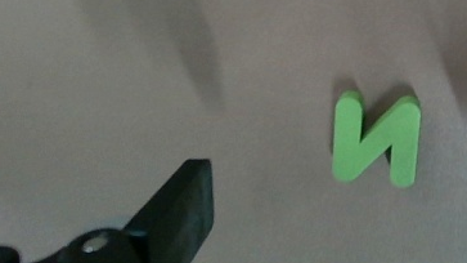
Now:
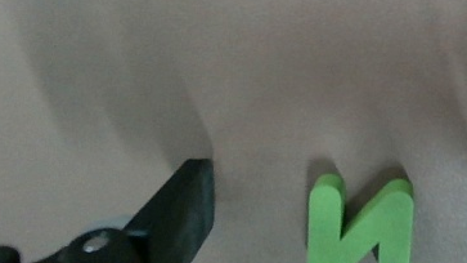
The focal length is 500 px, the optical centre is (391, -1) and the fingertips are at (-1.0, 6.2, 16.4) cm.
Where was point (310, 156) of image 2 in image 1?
[333, 74]
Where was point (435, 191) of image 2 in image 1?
[438, 107]
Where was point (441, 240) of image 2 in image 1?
[442, 146]
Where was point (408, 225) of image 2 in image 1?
[415, 132]
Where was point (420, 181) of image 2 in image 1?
[425, 97]
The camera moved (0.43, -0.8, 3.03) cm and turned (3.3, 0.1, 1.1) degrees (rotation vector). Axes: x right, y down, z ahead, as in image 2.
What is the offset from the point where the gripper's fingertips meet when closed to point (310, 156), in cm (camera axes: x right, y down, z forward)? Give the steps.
Match in image 1: (333, 74)
Lens distortion: small
Corrected for the turn = (333, 74) rotated by (-3.3, -0.1, -1.1) degrees = (333, 105)
Disparity in y = 105 - 156 = -51 px
Pixels from centre = 105 - (-1) = 106 px
Depth = (focal length × move down - pixels from centre × move ahead) / disparity = (500 × (-0.8) - 106 × 3.03) / (-51) = (-400 - 321.18) / (-51) = -721.18 / (-51) = 14.1 cm
Right of the camera = (x - centre x) × depth / focal length = (310 - 391) × 14.1 / 500 = -2.3 cm
Down from the camera = (y - centre y) × depth / focal length = (156 - (-1)) × 14.1 / 500 = 4.4 cm
From the fingertips = (right, down, depth) - fingertips = (-2.3, 4.4, 14.1) - (-1.0, 6.2, 16.4) = (-1.3, -1.8, -2.3) cm
Would closing now pinch that exact spot? no
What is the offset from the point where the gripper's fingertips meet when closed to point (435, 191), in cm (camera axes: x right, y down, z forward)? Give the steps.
Match in image 1: (438, 107)
Lens distortion: small
Corrected for the turn = (438, 107) rotated by (-3.3, -0.1, -1.1) degrees = (440, 137)
Disparity in y = 137 - 191 = -54 px
Pixels from centre = 137 - (-1) = 138 px
Depth = (focal length × move down - pixels from centre × move ahead) / disparity = (500 × (-0.8) - 138 × 3.03) / (-54) = (-400 - 418.14) / (-54) = -818.14 / (-54) = 15.2 cm
Right of the camera = (x - centre x) × depth / focal length = (435 - 391) × 15.2 / 500 = 1.3 cm
Down from the camera = (y - centre y) × depth / focal length = (191 - (-1)) × 15.2 / 500 = 5.8 cm
From the fingertips = (right, down, depth) - fingertips = (1.3, 5.8, 15.2) - (-1.0, 6.2, 16.4) = (2.3, -0.4, -1.2) cm
Would closing now pinch that exact spot? maybe
